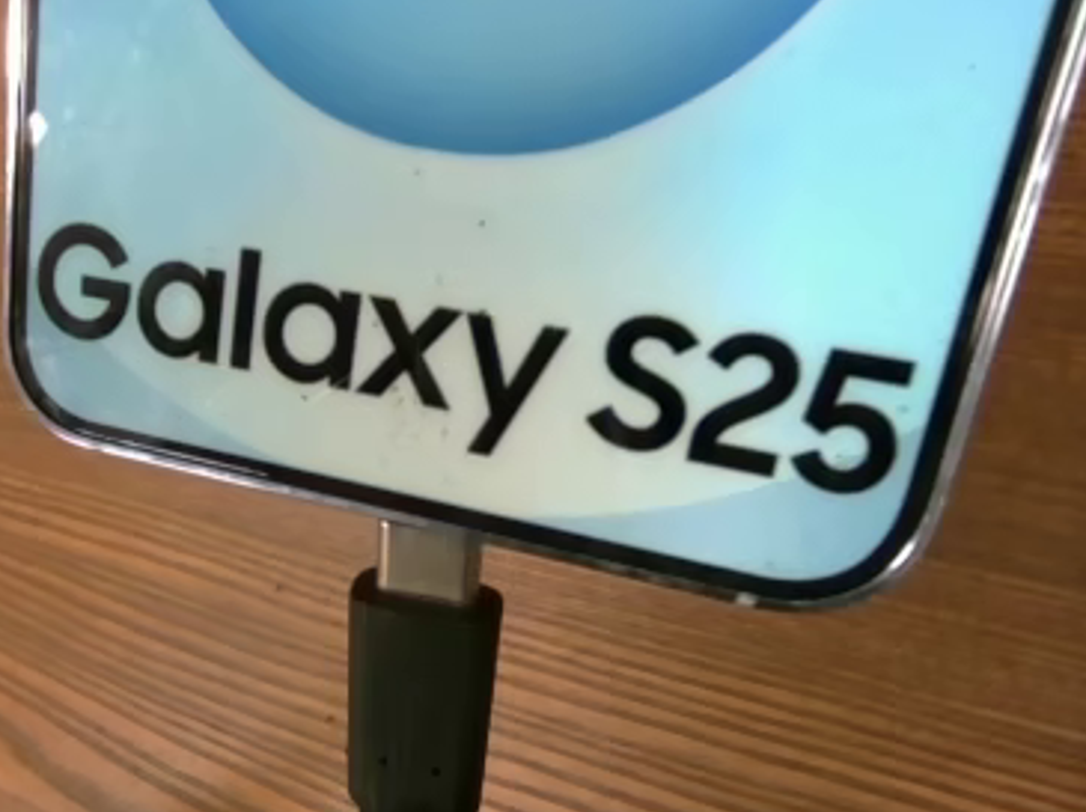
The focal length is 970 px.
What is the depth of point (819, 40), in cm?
5.9
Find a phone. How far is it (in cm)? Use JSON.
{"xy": [510, 260], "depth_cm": 6.6}
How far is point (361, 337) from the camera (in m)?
0.07
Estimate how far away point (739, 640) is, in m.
0.29
